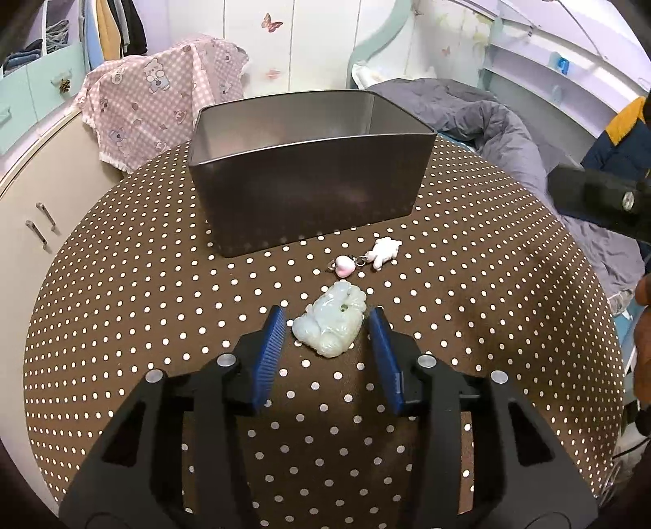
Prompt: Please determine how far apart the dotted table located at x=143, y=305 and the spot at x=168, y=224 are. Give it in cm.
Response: Around 6.8 centimetres.

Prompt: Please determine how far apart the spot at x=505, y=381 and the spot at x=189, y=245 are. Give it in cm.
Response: Around 18.1 centimetres.

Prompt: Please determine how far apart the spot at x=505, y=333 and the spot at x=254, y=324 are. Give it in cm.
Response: Around 14.8 centimetres.

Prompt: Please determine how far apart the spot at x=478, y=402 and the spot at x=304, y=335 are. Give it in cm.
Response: Around 8.0 centimetres.

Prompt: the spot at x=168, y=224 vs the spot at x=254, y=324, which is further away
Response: The spot at x=168, y=224.

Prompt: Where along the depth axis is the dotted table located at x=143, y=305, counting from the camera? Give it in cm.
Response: Around 12.0 centimetres.

